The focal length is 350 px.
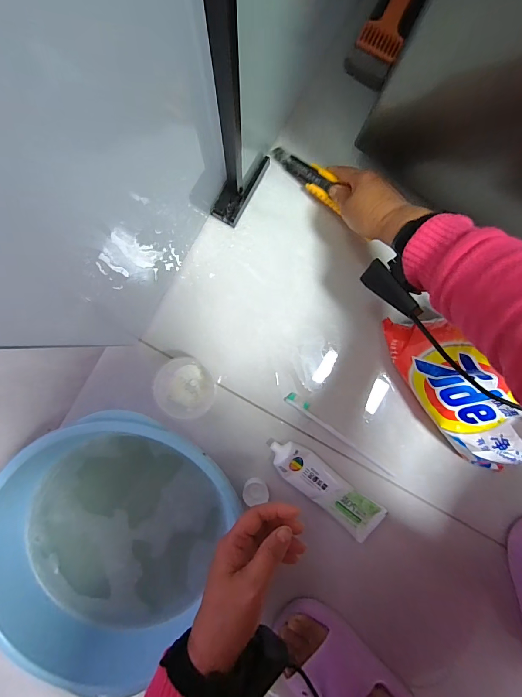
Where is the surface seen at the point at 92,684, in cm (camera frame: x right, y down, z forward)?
(-19.4, 38.7, 40.3)

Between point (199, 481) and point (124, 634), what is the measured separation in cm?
20.6

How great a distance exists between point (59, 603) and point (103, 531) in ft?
0.306

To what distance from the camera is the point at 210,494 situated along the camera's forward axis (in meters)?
0.441

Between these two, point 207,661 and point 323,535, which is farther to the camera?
point 323,535

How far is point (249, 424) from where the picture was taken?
482 mm

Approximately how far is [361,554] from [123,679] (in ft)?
1.072

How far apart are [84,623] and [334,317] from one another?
0.500 meters

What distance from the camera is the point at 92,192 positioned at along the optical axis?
19.58 inches

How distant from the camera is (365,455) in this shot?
485 millimetres

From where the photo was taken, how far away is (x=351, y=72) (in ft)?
1.535

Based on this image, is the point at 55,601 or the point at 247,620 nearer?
the point at 247,620

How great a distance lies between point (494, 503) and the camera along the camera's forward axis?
1.603 ft

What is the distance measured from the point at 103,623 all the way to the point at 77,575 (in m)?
0.066

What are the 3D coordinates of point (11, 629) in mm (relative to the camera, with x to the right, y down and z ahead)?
(-280, 314, 392)

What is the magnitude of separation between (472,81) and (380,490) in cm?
50.5

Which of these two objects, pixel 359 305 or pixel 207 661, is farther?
pixel 359 305

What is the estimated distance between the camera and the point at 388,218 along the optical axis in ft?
1.155

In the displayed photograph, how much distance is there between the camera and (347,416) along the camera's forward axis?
48.8cm

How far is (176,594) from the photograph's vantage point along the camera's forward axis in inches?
17.27

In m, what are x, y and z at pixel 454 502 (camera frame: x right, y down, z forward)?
(0.270, 0.215, 0.489)
